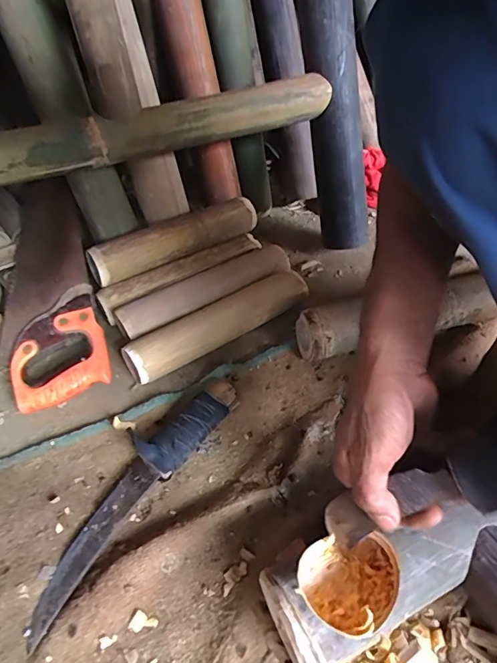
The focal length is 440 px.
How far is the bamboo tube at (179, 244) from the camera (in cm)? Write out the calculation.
Edge pixels: (92, 269), (255, 209)
Actual span across the view ≈ 26.3 cm
Span in the image = √((255 − 92)² + (269 − 209)²) = 174 px
Depth = focal length × actual span ÷ span in the image = 440 × 26.3 ÷ 174 = 66.5 cm
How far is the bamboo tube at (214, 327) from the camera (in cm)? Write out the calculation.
Edge pixels: (127, 368), (304, 280)
Actual span across the view ≈ 27.1 cm
Span in the image = √((304 − 127)² + (368 − 280)²) = 198 px
Depth = focal length × actual span ÷ span in the image = 440 × 27.1 ÷ 198 = 60.2 cm
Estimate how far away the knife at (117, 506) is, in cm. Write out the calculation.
Edge pixels: (232, 384), (26, 637)
Actual span across the view ≈ 33.4 cm
Span in the image = √((232 − 26)² + (637 − 384)²) = 326 px
Depth = focal length × actual span ÷ span in the image = 440 × 33.4 ÷ 326 = 45.1 cm
